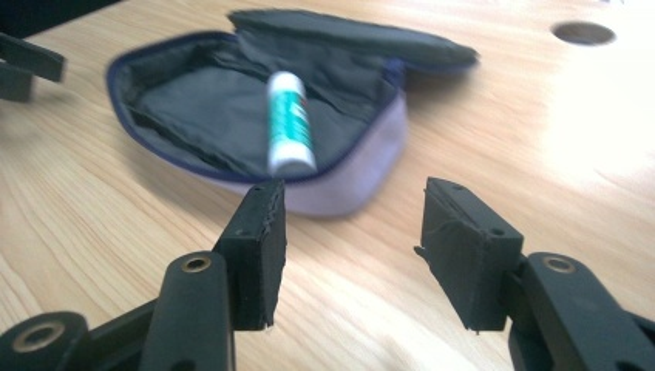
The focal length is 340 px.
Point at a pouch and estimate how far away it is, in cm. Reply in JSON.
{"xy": [360, 172], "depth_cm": 17.7}
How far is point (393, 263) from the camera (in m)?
0.17
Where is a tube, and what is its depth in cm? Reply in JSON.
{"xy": [289, 125], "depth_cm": 19.8}
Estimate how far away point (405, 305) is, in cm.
15.4
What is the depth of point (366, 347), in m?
0.14
